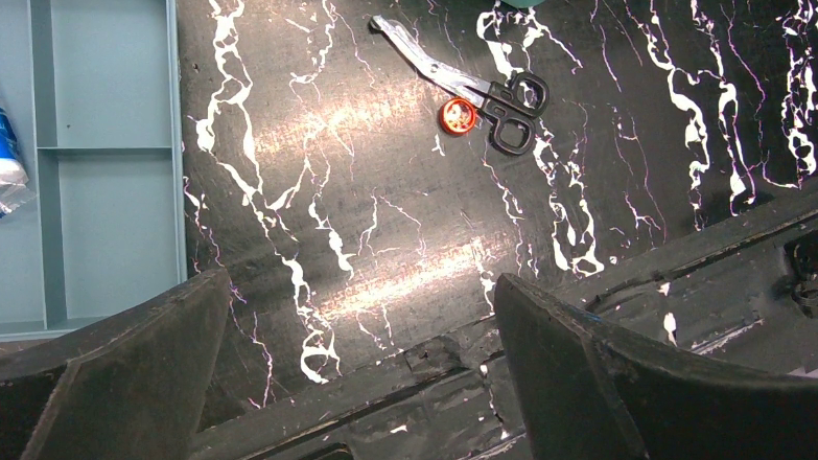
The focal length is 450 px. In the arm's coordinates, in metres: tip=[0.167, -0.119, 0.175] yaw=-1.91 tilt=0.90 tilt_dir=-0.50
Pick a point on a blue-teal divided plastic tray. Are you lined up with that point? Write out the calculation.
Blue-teal divided plastic tray: at (110, 77)
Spot straight below the gripper: (313, 254)
Gap right in the image: about -0.130 m
Gap up in the image: about 0.112 m
Image right, in the arm's axes = (cos(yaw), sin(yaw)) = (cos(-1.91), sin(-1.91)) = (-0.333, -0.943)
Image up, in the arm's axes = (-sin(yaw), cos(yaw)) = (0.943, -0.333)
Move = gap right * image right + gap up * image up = -0.130 * (-0.333, -0.943) + 0.112 * (0.943, -0.333) = (0.149, 0.085) m
Target = tip + move = (0.167, -0.119) + (0.149, 0.085) = (0.316, -0.034) m
Distance to move = sqrt(0.149^2 + 0.085^2) = 0.172 m
Lined up (within 0.02 m)? 0.172 >= 0.02, so no
